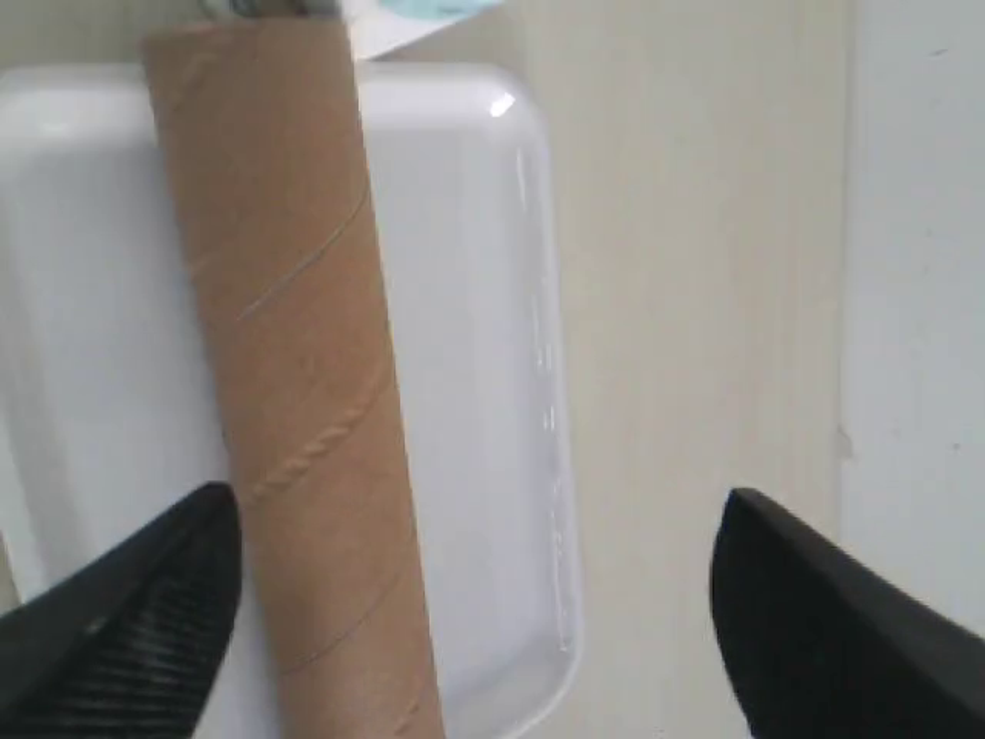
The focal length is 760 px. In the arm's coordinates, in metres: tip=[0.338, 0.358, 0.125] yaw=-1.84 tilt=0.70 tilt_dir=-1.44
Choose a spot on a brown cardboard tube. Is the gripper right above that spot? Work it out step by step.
Brown cardboard tube: at (294, 341)
Going straight down, the gripper lands at: (263, 432)
Gap right in the image: about 0.006 m
Gap up in the image: about 0.023 m
Image right, in the arm's axes = (cos(yaw), sin(yaw)) = (cos(-1.84), sin(-1.84)) = (-0.266, -0.964)
Image up, in the arm's axes = (-sin(yaw), cos(yaw)) = (0.964, -0.266)
Move = gap right * image right + gap up * image up = 0.006 * (-0.266, -0.964) + 0.023 * (0.964, -0.266) = (0.021, -0.012) m
Goal = tip + move = (0.338, 0.358) + (0.021, -0.012) = (0.359, 0.346) m
Length of the move = sqrt(0.021^2 + (-0.012)^2) = 0.024 m
Lined up (within 0.02 m)? 0.024 >= 0.02, so no
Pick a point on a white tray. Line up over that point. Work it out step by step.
White tray: at (479, 308)
Going straight down, the gripper lands at: (263, 432)
Gap right in the image: about 0.100 m
Gap up in the image: about 0.026 m
Image right, in the arm's axes = (cos(yaw), sin(yaw)) = (cos(-1.84), sin(-1.84)) = (-0.266, -0.964)
Image up, in the arm's axes = (-sin(yaw), cos(yaw)) = (0.964, -0.266)
Move = gap right * image right + gap up * image up = 0.100 * (-0.266, -0.964) + 0.026 * (0.964, -0.266) = (-0.002, -0.103) m
Goal = tip + move = (0.338, 0.358) + (-0.002, -0.103) = (0.336, 0.255) m
Length of the move = sqrt((-0.002)^2 + (-0.103)^2) = 0.103 m
Lined up to begin with (within 0.02 m)? 0.103 >= 0.02, so no
